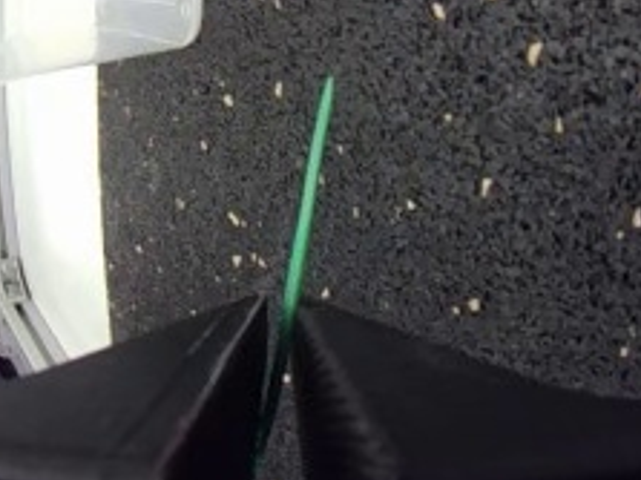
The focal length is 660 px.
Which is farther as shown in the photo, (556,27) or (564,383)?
(564,383)

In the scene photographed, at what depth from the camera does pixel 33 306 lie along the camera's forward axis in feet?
2.355

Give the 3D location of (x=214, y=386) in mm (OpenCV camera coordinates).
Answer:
(-10, 15, 64)

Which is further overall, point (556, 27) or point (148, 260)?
point (148, 260)

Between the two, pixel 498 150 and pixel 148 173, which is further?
pixel 148 173

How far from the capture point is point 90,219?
476 millimetres

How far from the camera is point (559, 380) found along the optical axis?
0.164 m

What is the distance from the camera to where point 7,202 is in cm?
70.8

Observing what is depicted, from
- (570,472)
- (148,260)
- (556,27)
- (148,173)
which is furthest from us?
(148,260)

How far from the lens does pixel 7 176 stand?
69.5cm

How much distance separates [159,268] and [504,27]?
0.249 m

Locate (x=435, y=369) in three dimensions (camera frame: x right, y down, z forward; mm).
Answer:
(12, 14, 66)

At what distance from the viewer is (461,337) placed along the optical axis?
18.8cm

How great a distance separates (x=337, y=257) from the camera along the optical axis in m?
0.226

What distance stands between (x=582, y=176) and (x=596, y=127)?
0.040ft

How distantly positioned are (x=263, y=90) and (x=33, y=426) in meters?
0.207

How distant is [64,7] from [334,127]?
11.6cm

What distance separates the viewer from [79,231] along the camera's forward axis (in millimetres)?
503

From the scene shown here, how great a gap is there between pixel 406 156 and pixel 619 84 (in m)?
0.072

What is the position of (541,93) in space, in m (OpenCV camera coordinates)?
(0.054, -0.034, 0.149)

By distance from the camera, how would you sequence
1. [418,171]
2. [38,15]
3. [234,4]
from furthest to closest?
[234,4], [38,15], [418,171]

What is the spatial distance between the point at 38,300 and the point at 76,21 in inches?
21.31

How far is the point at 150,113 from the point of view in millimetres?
321
